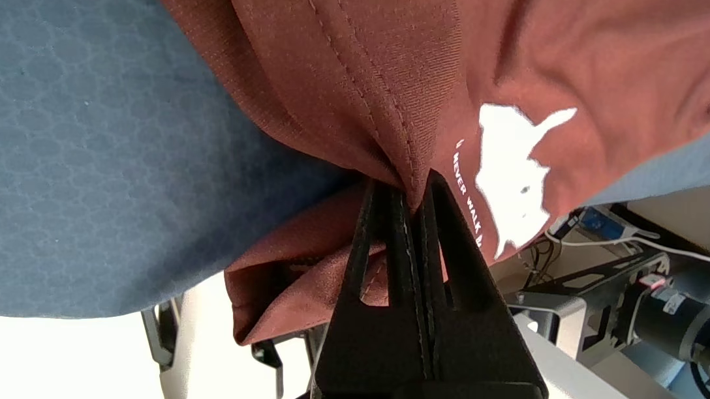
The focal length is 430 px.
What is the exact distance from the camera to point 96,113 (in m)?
0.116

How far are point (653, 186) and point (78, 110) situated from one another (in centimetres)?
42.9

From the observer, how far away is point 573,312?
1.628 ft

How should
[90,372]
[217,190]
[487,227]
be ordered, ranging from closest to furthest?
[217,190] → [487,227] → [90,372]

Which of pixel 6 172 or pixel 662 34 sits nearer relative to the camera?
pixel 6 172

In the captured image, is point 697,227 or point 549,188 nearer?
point 549,188

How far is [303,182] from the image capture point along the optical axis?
0.531ft

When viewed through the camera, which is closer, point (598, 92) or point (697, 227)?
point (598, 92)

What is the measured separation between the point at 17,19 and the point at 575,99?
0.209 meters

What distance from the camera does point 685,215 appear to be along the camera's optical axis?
127.4 centimetres

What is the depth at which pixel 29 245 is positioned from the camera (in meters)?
0.138

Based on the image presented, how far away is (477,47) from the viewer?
162 millimetres

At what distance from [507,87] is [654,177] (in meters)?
0.267

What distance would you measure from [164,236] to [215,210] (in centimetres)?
2.0

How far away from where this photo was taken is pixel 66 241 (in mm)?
142

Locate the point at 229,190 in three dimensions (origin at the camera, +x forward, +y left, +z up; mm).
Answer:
(151, 44, 3)

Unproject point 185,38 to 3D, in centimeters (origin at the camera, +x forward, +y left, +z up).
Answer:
(11.4, 4.5, 4.3)

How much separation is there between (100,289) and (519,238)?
0.193 metres

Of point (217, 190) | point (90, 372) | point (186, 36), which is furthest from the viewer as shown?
point (90, 372)

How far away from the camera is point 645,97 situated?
239 millimetres

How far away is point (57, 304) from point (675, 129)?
0.345m

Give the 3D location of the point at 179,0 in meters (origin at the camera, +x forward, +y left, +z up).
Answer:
(0.103, 0.042, 0.048)

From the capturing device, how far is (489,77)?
0.173m
